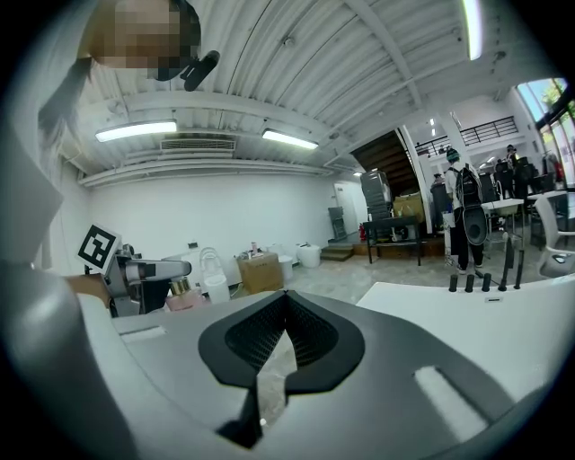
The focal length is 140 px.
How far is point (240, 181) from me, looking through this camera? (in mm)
2704 mm or so.

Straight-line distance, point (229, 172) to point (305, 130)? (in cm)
Somewhere around 169.0 cm.

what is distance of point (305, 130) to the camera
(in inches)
I'd say 87.4 in.

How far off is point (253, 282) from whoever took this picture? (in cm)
Roughly 193.6 cm.

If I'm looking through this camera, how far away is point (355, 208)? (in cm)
The depth is 479.7 cm.

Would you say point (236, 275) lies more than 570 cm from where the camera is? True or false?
False.

